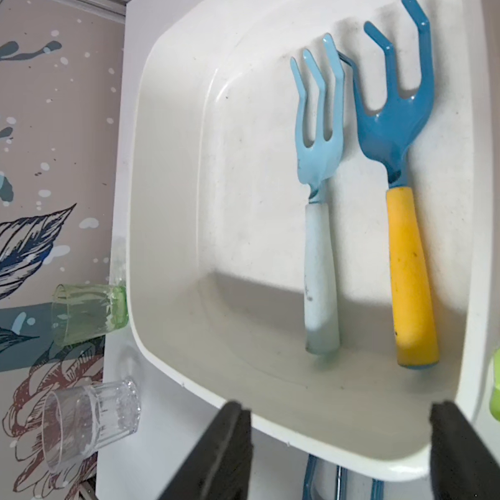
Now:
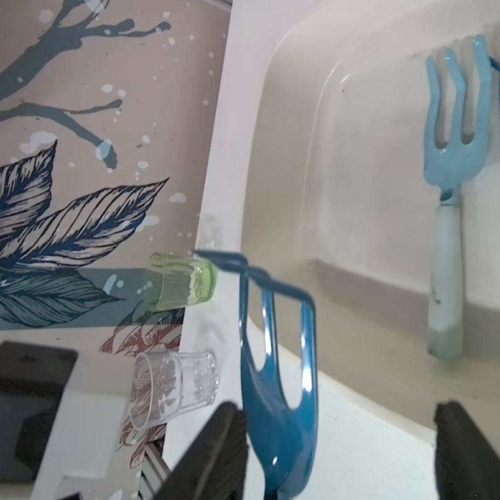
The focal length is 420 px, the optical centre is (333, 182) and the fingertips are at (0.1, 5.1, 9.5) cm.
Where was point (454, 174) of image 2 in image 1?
[320, 171]
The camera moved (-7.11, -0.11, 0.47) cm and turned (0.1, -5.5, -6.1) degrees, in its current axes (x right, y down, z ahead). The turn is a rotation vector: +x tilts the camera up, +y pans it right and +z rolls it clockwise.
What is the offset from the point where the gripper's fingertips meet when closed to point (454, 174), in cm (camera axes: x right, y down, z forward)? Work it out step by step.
Match in image 1: (320, 171)
Lens distortion: small
Without the rotation = (320, 171) rotated by (-0.1, 5.5, 6.1) degrees = (361, 173)
Shift in x = 361 - 454 = -93 px
Pixels from centre = 361 - 333 = 28 px
Depth = (focal length * move right - pixels from centre * move ahead) / shift = (420 * (-7.11) - 28 * 0.47) / (-93) = (-2986.2 - 13.16) / (-93) = -2999.36 / (-93) = 32.3 cm
Right of the camera = (x - centre x) * depth / focal length = (454 - 333) * 32.3 / 420 = 9.3 cm
Down from the camera = (y - centre y) * depth / focal length = (174 - 182) * 32.3 / 420 = -0.6 cm
Offset = (right, down, depth) - fingertips = (9.3, -0.6, 32.3) - (0.1, 5.1, 9.5) = (9.2, -5.7, 22.8) cm
If I closed now, would that point be between the fingertips? no
